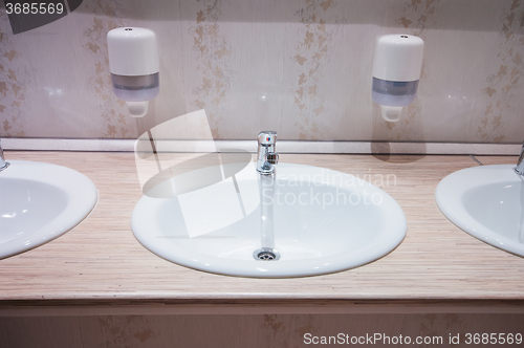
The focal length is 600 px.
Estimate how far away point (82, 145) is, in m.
1.418
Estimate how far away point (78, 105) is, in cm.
138.9
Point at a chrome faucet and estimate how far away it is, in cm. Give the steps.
Location: (266, 152)
Edge pixels: (265, 174), (267, 131)
Size in pixels = √((267 − 265)² + (174 − 131)²) = 43 px
Real size ≈ 9.1 cm
Depth = focal length × real size / size in pixels = 600 × 9.1 / 43 = 127.0 cm
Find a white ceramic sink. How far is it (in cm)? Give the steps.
Location: (290, 229)
Edge pixels: (131, 224), (406, 222)
Size in pixels = √((406 − 131)² + (224 − 222)²) = 275 px
Real size ≈ 57.4 cm
Depth = focal length × real size / size in pixels = 600 × 57.4 / 275 = 125.2 cm
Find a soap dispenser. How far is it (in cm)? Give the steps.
Location: (134, 67)
Edge pixels: (129, 27), (140, 116)
Size in pixels = √((140 − 129)² + (116 − 27)²) = 90 px
Real size ≈ 18.8 cm
Depth = focal length × real size / size in pixels = 600 × 18.8 / 90 = 125.3 cm
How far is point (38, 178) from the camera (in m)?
1.277
